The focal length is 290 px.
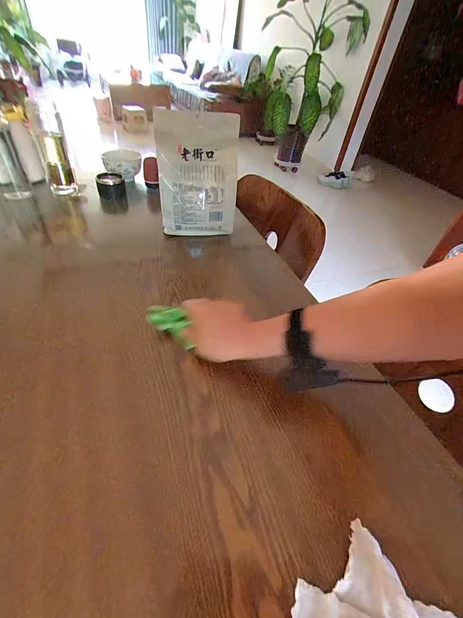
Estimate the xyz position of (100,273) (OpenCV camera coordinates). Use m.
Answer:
(-0.464, -0.126, 1.011)

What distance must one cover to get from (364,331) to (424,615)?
0.255 meters

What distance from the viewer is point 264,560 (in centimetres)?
28.0

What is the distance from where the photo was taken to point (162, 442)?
14.11 inches

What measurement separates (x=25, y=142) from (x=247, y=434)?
0.866 metres

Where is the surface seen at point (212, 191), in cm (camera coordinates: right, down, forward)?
(-4.1, -25.4, 62.1)

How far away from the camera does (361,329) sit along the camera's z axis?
1.016 feet

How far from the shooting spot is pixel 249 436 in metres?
0.370

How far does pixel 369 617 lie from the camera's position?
24.9cm

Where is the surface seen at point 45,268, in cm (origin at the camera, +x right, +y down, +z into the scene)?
(-58.9, -12.7, 90.4)

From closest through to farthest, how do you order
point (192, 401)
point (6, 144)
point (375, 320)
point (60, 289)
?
point (375, 320) < point (192, 401) < point (6, 144) < point (60, 289)

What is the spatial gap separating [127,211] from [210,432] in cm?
74.5

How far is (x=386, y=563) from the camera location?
27.2cm

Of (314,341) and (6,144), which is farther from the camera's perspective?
(6,144)

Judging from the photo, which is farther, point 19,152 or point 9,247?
point 9,247

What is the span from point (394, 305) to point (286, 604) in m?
0.295

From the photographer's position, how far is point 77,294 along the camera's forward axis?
100.3cm

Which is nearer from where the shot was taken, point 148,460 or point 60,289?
point 148,460

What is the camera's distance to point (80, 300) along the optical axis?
1018 millimetres

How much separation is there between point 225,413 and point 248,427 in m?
0.035

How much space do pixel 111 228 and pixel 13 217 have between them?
248 mm

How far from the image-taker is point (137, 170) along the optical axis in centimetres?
86.2

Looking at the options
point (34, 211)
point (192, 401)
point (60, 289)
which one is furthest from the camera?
point (60, 289)
